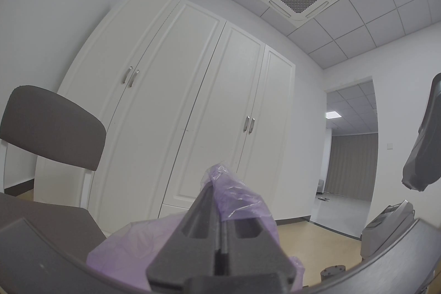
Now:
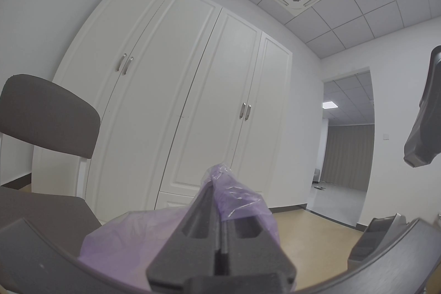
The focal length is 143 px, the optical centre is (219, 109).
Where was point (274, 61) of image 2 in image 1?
[278, 73]
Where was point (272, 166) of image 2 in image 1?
[276, 179]
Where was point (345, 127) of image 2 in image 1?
[349, 137]
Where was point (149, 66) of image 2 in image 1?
[154, 79]
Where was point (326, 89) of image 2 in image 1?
[329, 99]
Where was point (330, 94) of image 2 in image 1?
[333, 104]
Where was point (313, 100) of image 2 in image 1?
[317, 110]
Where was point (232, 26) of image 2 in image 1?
[236, 40]
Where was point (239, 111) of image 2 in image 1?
[243, 124]
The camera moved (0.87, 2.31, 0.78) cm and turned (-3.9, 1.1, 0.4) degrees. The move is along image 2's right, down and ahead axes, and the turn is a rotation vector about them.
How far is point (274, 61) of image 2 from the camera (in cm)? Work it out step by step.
Match in image 1: (278, 73)
Lens distortion: small
With the camera's turn undone = (278, 73) rotated by (3.9, -1.1, -0.4) degrees = (276, 62)
Parallax in x = 276 - 274 = 2 px, too small to triangulate
Depth by eye: about 114.9 cm
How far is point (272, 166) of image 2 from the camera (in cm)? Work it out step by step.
Match in image 1: (276, 179)
Lens distortion: too large to triangulate
Depth by eye: about 102.4 cm
